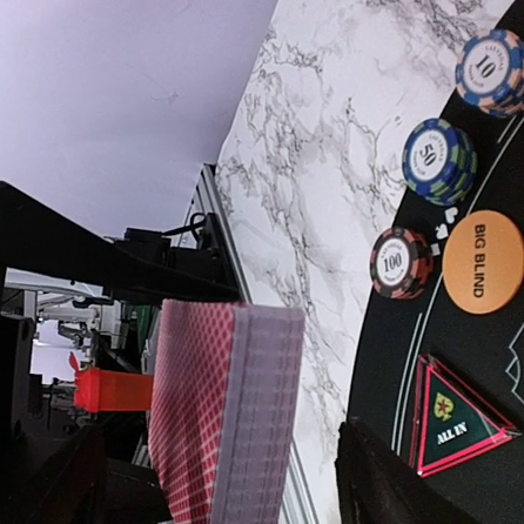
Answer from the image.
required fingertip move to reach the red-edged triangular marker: right: 113mm, down: 60mm, forward: 38mm
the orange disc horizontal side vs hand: right
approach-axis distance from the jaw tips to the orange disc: 81mm
